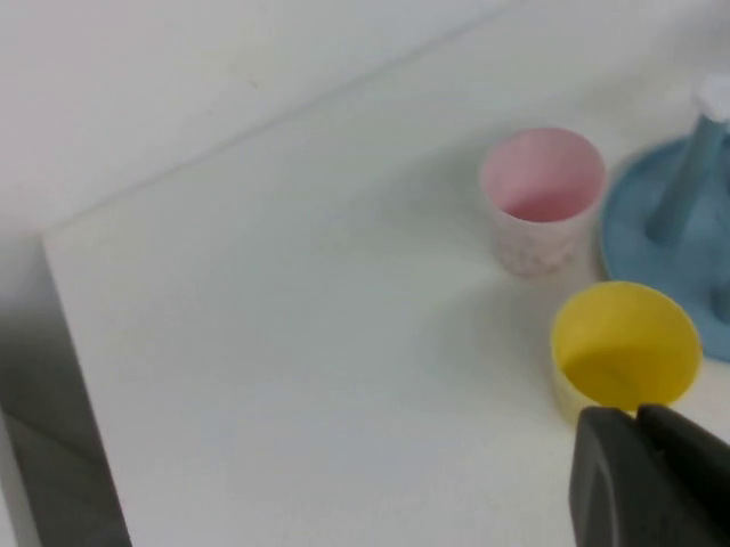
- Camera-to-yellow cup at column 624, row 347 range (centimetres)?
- 44.1 cm.
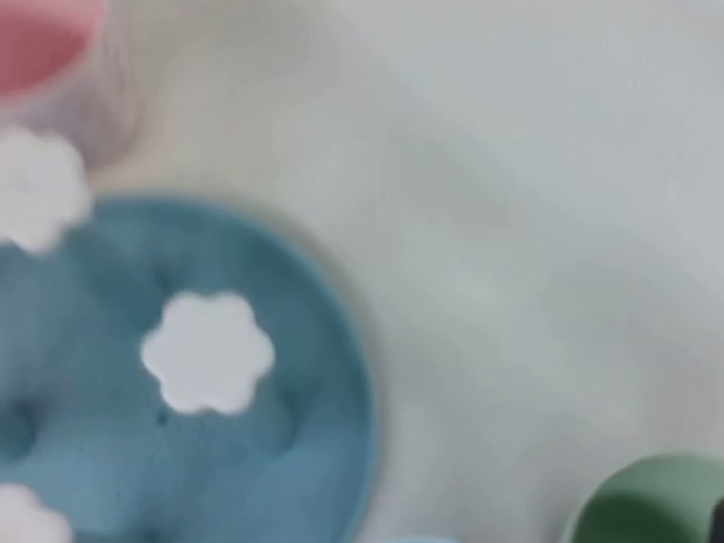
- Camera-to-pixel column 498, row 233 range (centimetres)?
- 43.0 cm.
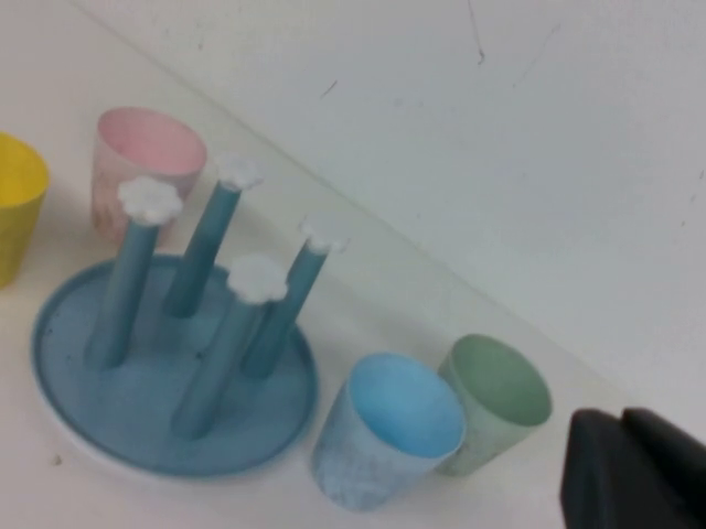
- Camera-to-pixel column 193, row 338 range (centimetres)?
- 47.0 cm.
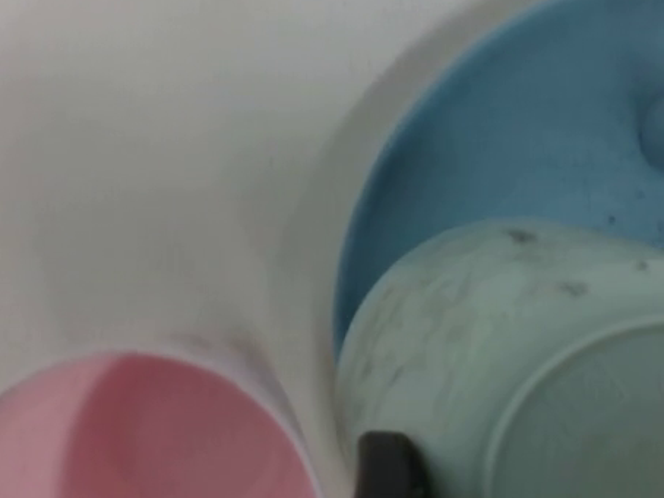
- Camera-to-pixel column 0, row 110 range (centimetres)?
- 27.1 cm.
